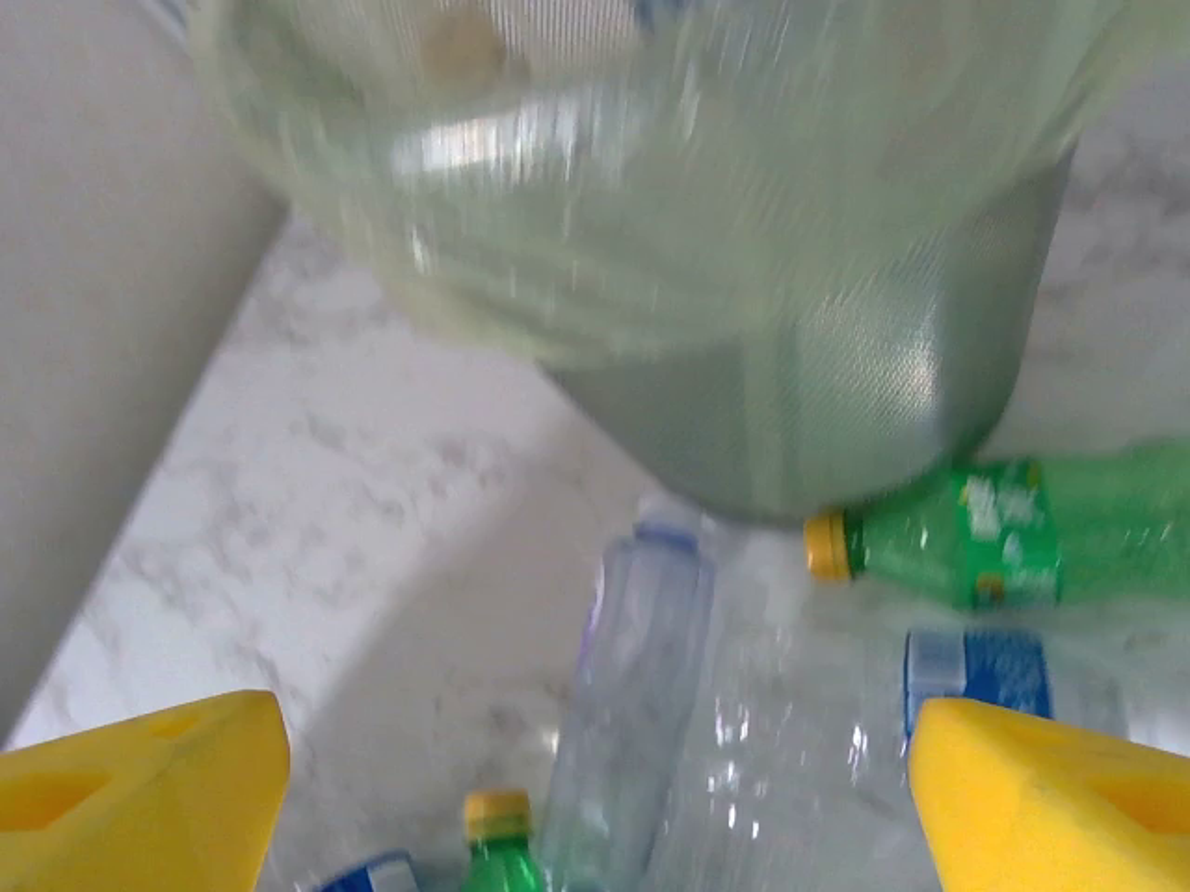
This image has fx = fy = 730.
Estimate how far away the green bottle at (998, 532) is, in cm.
28.5
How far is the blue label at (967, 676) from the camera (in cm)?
23.8
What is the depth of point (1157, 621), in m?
0.290
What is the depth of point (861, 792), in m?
0.305
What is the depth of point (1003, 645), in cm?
25.9
